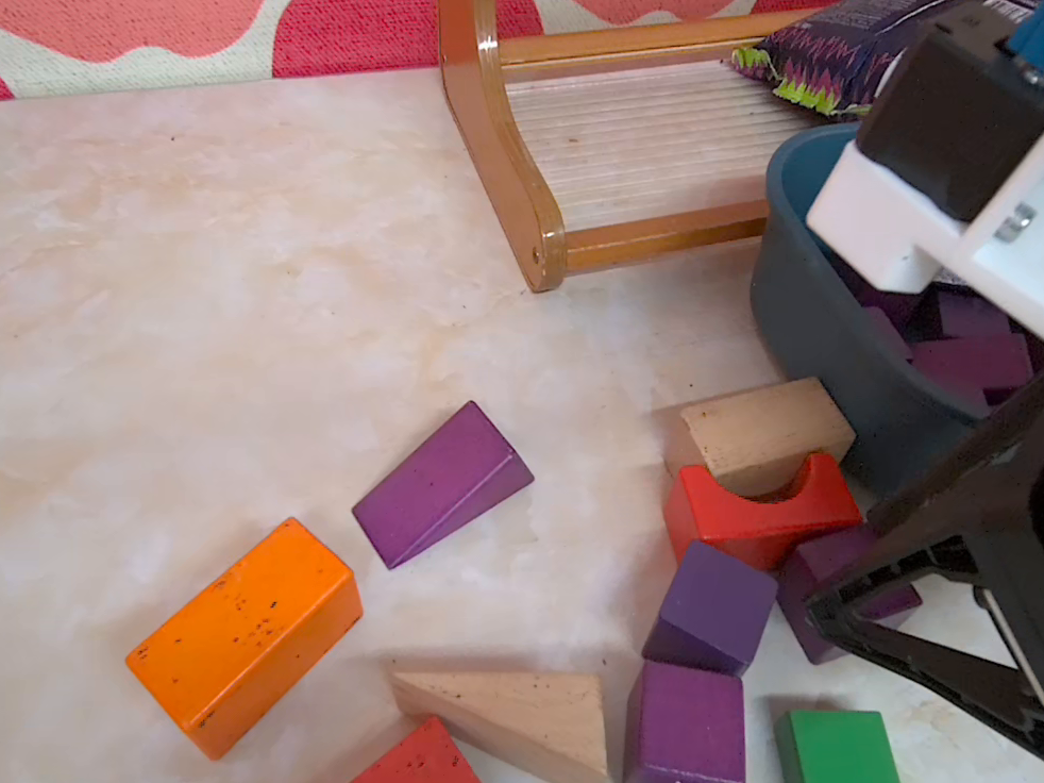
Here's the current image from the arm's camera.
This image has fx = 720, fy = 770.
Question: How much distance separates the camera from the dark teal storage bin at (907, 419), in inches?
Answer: 9 in

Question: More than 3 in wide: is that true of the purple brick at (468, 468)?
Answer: Nope

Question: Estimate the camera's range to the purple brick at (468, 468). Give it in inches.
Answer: 10 in

